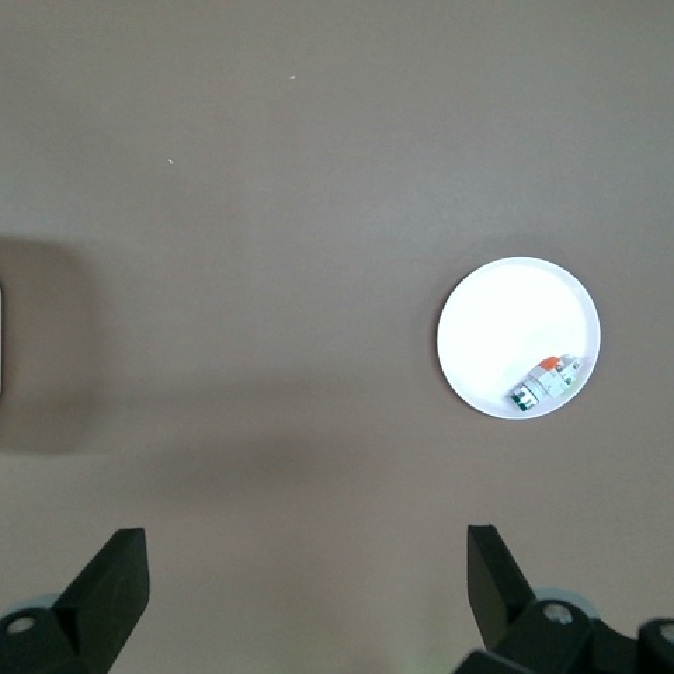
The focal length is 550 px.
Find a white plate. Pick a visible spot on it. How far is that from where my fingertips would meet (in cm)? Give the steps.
Where the fingertips would meet: pixel (307, 537), depth ≈ 16.4 cm
White plate: pixel (518, 312), depth ≈ 62.4 cm
Forward = object depth − fingertip depth = 62.4 − 16.4 = 46.0 cm
Right of the fingertips ≈ 21.3 cm
Down from the fingertips ≈ -9.1 cm
Distance = √(forward² + right² + down²) = √(46.0² + 21.3² + (-9.1)²) = 51.5 cm
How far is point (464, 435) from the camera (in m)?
0.64
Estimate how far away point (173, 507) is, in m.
0.66
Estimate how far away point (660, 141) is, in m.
0.61
